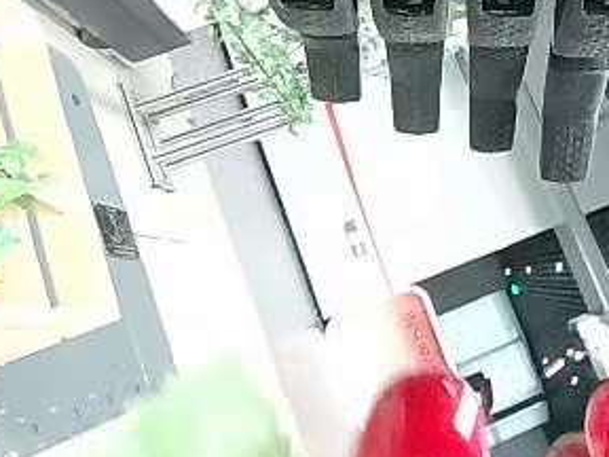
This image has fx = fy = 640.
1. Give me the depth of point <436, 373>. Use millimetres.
Approximately 94 mm.
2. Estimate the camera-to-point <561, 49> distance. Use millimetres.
Approximately 138 mm.
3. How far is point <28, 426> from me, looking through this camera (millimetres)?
Approximately 650 mm.
